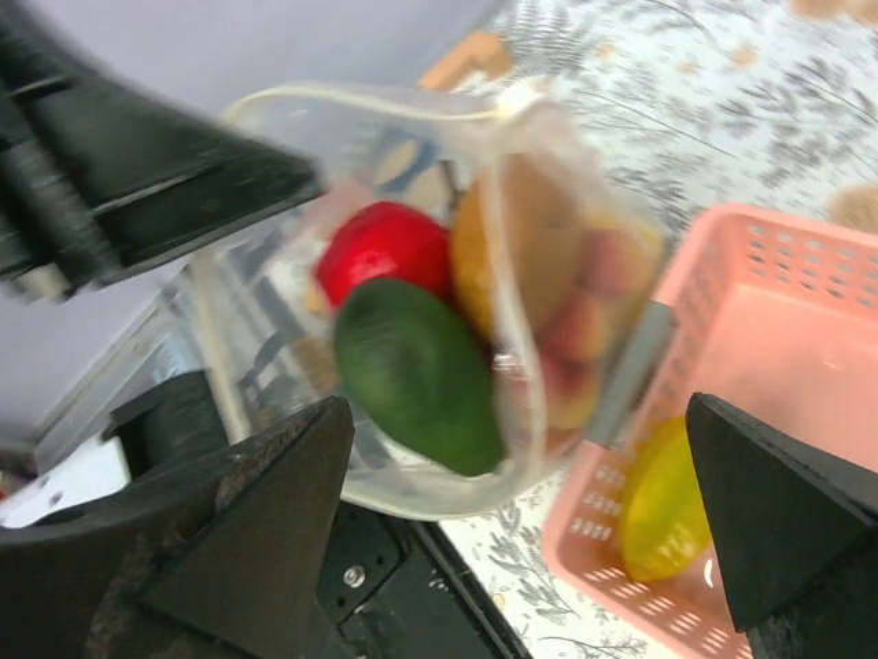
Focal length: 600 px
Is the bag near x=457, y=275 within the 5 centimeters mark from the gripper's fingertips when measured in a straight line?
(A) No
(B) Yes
(A)
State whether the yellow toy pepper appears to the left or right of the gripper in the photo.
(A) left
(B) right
(B)
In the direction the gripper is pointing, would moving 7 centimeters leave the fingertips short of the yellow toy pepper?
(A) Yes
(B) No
(B)
